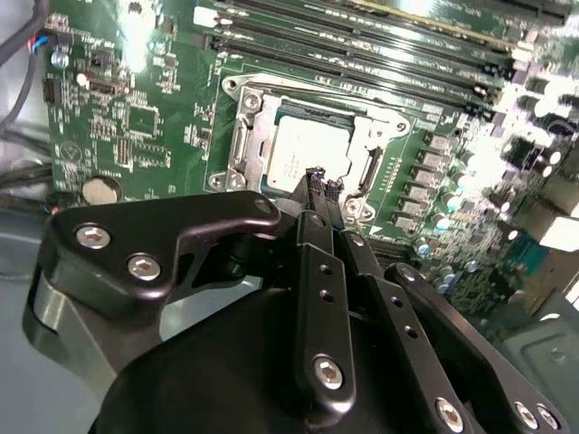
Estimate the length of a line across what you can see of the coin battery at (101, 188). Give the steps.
Physical size ≈ 2.3 cm
Endpoints: (80, 191), (120, 187)
Apparent size = √((120 − 80)² + (191 − 187)²) = 40 px
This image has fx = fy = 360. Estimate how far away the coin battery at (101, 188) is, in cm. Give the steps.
Distance = focal length × physical size / apparent size = 360 × 2.3 / 40 = 20.7 cm
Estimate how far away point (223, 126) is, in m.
0.197
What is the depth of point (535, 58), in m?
0.179
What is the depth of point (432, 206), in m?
0.220
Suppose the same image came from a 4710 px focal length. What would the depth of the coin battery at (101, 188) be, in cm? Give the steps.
Distance = focal length × physical size / apparent size = 4710 × 2.3 / 40 = 270.8 cm
